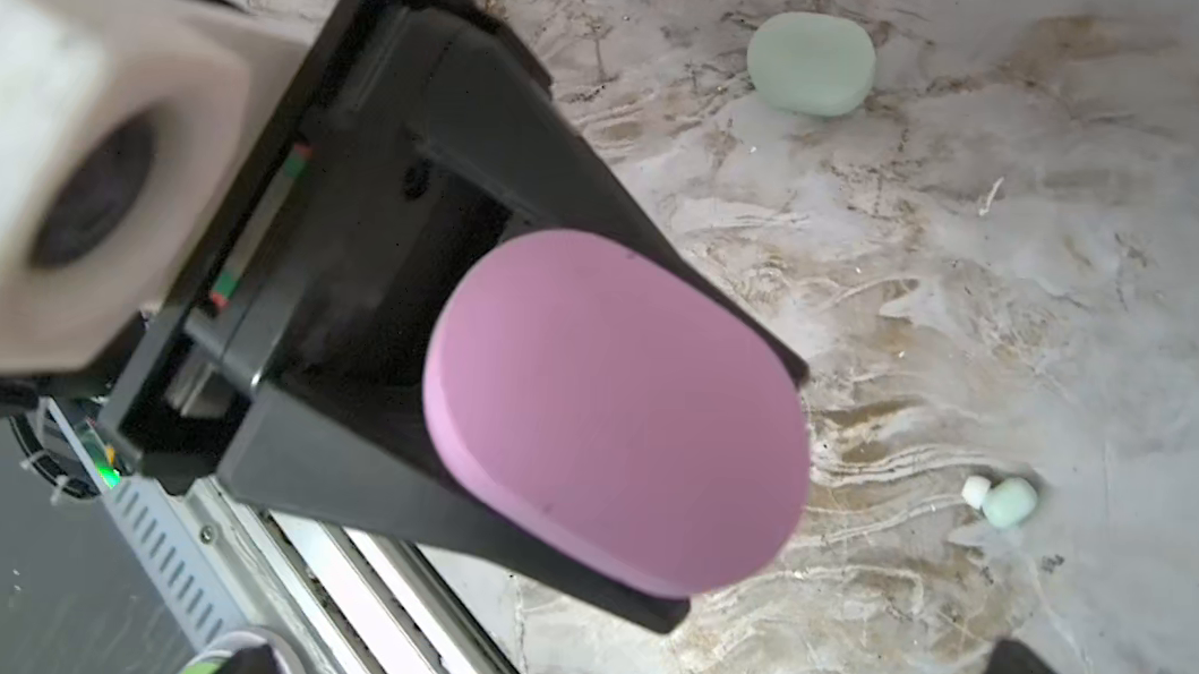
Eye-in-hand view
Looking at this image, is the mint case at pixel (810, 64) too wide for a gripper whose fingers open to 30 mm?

yes

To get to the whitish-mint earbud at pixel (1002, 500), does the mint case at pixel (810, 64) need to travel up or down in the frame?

down

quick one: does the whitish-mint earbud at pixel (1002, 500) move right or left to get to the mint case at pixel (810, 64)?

left

